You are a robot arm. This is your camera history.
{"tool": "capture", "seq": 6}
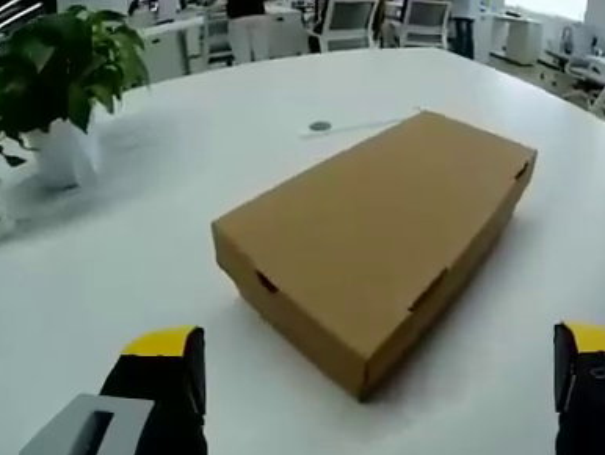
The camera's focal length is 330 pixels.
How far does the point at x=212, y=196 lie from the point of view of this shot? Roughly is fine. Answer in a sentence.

The depth is 43 centimetres.

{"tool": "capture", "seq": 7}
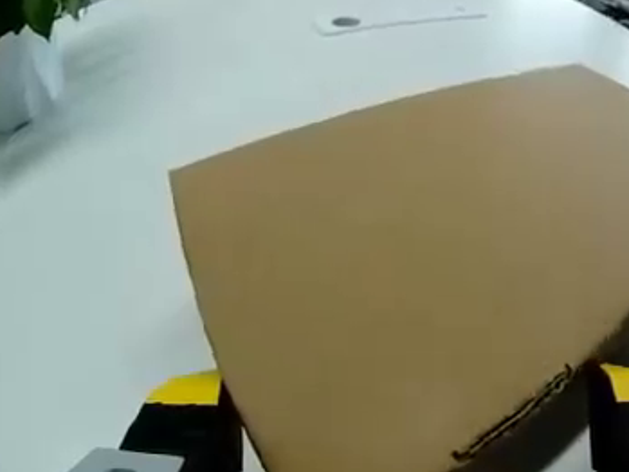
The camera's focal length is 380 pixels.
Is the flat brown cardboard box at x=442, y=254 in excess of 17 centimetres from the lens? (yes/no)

No

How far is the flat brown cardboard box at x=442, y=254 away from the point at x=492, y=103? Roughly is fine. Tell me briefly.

Estimated: 11 centimetres.

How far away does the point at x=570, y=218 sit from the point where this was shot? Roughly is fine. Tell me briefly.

11 centimetres.

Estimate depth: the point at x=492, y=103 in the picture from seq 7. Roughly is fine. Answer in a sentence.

That's 17 centimetres.

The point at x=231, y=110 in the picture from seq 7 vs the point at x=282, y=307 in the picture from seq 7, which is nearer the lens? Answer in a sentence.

The point at x=282, y=307 in the picture from seq 7 is nearer.

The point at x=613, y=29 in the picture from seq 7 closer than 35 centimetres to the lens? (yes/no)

No

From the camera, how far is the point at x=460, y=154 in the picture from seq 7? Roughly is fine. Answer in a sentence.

I'd say 15 centimetres.

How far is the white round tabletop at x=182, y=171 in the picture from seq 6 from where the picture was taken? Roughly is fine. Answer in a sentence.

It's 49 centimetres away.

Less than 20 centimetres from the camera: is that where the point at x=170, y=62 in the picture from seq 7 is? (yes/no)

No

